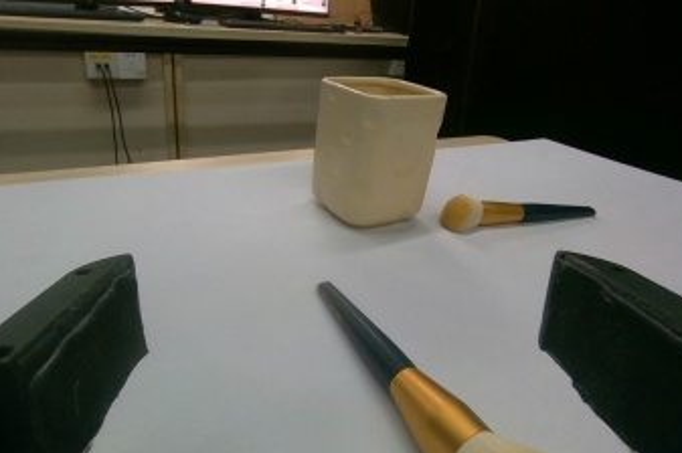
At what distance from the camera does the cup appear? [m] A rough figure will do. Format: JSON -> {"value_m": 0.32}
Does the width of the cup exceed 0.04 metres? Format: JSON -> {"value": true}
